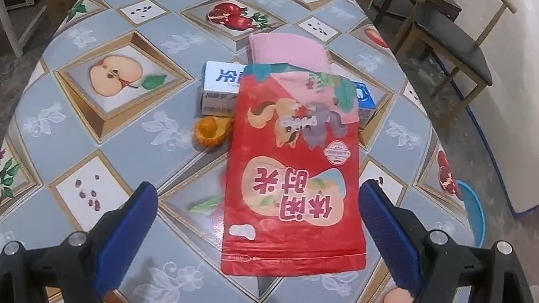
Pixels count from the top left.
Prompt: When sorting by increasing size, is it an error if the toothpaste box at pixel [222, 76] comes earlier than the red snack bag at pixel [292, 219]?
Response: no

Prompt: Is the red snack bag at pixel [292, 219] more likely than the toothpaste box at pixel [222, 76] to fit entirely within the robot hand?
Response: no

